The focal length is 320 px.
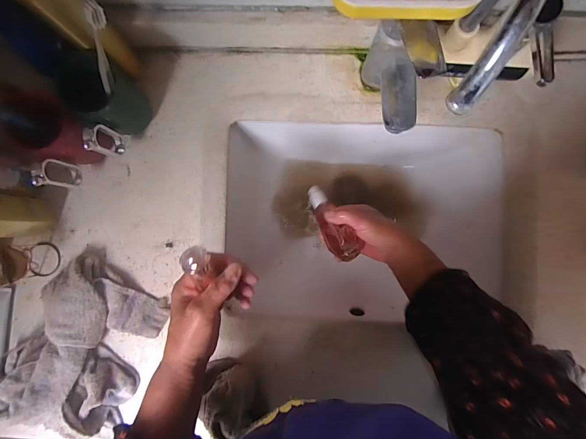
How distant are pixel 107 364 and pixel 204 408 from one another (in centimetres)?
15.6

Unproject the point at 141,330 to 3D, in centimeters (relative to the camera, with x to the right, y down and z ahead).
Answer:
(-21.2, 15.6, 45.1)

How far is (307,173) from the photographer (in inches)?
23.82

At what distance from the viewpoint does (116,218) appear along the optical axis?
465mm

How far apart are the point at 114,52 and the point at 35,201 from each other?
9.37 inches

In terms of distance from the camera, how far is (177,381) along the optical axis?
317 mm

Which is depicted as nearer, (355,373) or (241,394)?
(241,394)

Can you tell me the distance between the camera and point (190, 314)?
329 millimetres

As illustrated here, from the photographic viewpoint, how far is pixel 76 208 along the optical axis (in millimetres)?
465

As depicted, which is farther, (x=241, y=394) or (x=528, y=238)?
(x=528, y=238)

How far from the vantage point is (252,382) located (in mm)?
422

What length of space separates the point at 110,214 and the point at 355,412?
408 millimetres

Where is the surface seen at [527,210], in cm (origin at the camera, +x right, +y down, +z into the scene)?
(33.3, -1.3, 45.5)

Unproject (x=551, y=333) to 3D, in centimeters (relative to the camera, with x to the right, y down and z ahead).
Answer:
(35.5, 15.7, 44.0)

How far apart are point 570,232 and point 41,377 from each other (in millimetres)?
731

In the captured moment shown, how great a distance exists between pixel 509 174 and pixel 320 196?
27.5cm

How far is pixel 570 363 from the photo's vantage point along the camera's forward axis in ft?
1.281

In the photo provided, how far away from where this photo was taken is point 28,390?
16.05 inches

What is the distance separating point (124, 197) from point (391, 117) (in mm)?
378

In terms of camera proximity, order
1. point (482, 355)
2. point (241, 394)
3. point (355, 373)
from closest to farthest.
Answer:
1. point (482, 355)
2. point (241, 394)
3. point (355, 373)

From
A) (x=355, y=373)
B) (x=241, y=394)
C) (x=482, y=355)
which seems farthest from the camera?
(x=355, y=373)

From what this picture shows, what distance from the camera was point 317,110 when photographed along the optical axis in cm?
46.8

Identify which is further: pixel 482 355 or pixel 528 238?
pixel 528 238
